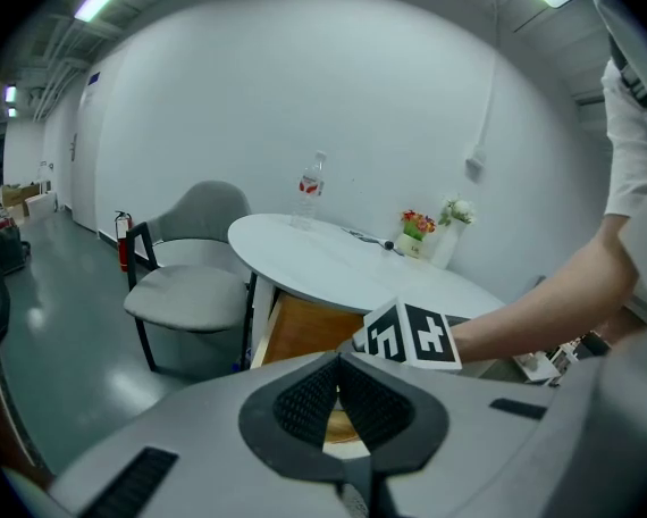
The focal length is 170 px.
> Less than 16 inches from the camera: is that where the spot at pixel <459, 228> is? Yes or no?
No.
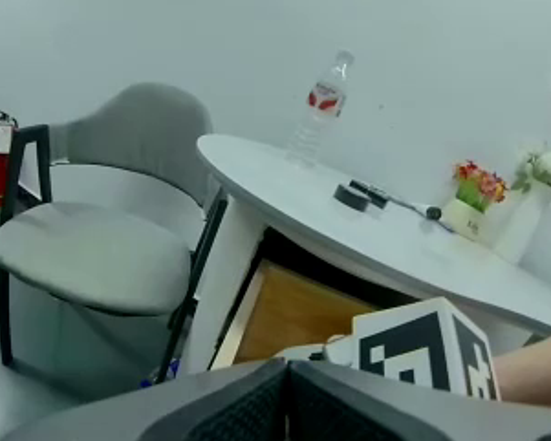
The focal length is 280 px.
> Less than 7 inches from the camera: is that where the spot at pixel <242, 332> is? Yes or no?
No.
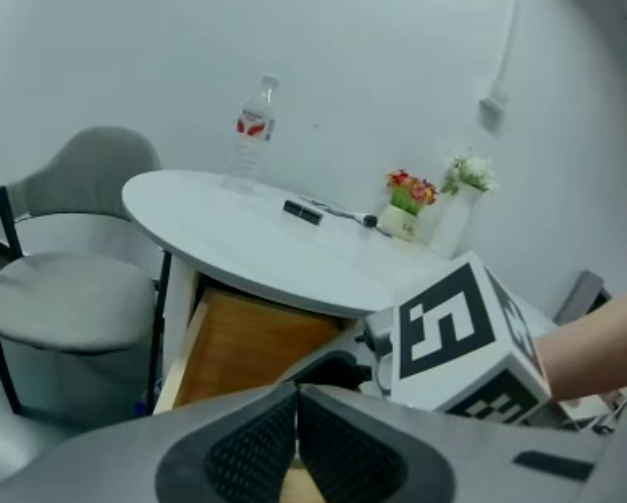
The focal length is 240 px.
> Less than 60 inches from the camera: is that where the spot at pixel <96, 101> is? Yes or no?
Yes.
